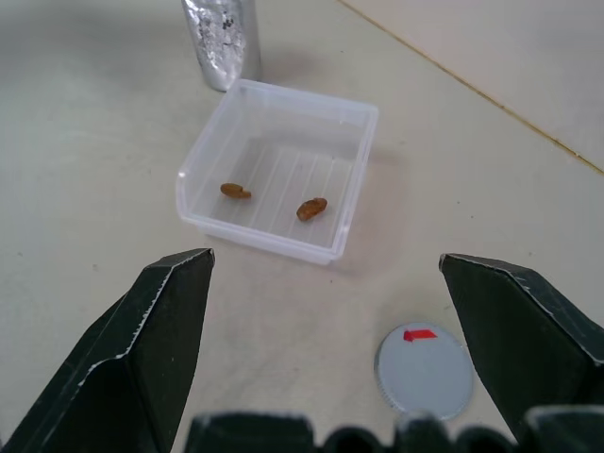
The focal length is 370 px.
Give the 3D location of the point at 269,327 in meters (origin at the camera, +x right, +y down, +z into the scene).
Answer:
(-0.016, 0.058, 0.215)

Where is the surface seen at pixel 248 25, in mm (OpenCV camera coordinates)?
(-37, -153, 281)

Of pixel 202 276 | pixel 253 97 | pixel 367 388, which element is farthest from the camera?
pixel 253 97

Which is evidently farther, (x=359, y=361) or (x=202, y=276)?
(x=359, y=361)

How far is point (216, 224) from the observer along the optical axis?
0.226 meters

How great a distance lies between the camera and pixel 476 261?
0.088 meters

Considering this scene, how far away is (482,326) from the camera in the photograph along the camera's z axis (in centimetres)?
8.3

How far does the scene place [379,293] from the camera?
22.7cm

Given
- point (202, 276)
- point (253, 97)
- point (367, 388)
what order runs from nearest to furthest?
point (202, 276), point (367, 388), point (253, 97)

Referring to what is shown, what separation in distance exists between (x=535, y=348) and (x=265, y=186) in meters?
0.219

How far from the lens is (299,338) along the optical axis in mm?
212

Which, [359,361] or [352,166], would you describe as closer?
[359,361]

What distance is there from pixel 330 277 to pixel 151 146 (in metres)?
0.170

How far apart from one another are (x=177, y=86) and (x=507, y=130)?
278 millimetres

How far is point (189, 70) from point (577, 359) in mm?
345

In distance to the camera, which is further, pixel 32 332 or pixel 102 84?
pixel 102 84

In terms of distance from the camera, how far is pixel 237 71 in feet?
0.997

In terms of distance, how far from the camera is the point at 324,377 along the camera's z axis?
201 mm

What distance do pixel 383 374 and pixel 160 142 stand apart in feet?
0.746

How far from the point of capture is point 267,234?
22.1 centimetres

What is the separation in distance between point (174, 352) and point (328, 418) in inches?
5.72

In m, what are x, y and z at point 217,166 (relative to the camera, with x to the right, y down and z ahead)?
(-0.056, -0.042, 0.259)

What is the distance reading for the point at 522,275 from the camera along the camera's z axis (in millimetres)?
75
